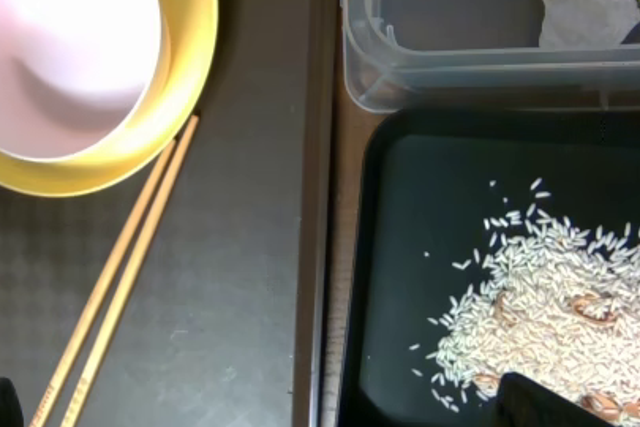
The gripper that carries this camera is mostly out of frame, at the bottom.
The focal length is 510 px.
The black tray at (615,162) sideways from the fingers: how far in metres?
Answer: Laterally, the black tray at (615,162) lies away from the gripper tips by 0.174 meters to the right.
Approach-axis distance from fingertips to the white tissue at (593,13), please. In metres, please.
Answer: For the fingertips to be even with the white tissue at (593,13), the arm must advance 0.158 meters.
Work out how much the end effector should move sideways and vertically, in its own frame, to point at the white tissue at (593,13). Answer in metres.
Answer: To center the white tissue at (593,13) on the tool axis, the gripper moves 0.143 meters to the right and 0.067 meters up.
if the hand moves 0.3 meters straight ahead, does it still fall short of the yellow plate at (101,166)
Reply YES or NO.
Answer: NO
